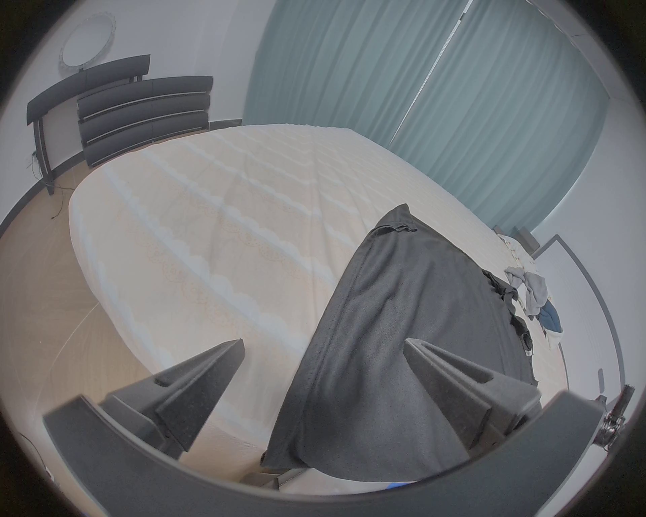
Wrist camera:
Pixel (x=363, y=279) or pixel (x=395, y=123): which one is nearer the camera? Use a full sentence.
Measured from the camera, the closer of pixel (x=363, y=279) and pixel (x=395, y=123) is pixel (x=363, y=279).

Which one is more in the foreground, pixel (x=404, y=233) or pixel (x=420, y=125)? Use a full sentence.
Of pixel (x=404, y=233) and pixel (x=420, y=125), the lower depth value goes to pixel (x=404, y=233).

Camera-to-pixel (x=452, y=144) range? Use a full sentence.
Pixel (x=452, y=144) has a depth from the camera of 105.2 cm.

More than 10 cm between the camera and pixel (x=233, y=157)?
Yes

In this picture, how far from the camera is pixel (x=204, y=118)? Use a full sentence.
From the look of it, pixel (x=204, y=118) is 123.1 cm from the camera.

So how far is pixel (x=420, y=125) from pixel (x=363, y=279)? Use a full sentence.
A string stretched from pixel (x=420, y=125) to pixel (x=363, y=279) would measure 159.8 cm.

I need the actual distance from pixel (x=404, y=233) to pixel (x=395, y=123), not the on-screen one. Use a full sentence.
In the real scene, pixel (x=404, y=233) and pixel (x=395, y=123) are separated by 144.4 cm, point to point.

